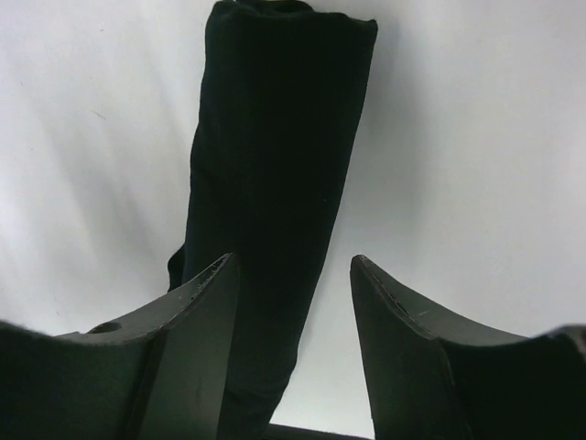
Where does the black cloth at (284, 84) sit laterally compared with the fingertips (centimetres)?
left 0.5cm
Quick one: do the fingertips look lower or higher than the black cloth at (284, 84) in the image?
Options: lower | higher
lower
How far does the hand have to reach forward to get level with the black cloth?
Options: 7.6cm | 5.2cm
7.6cm
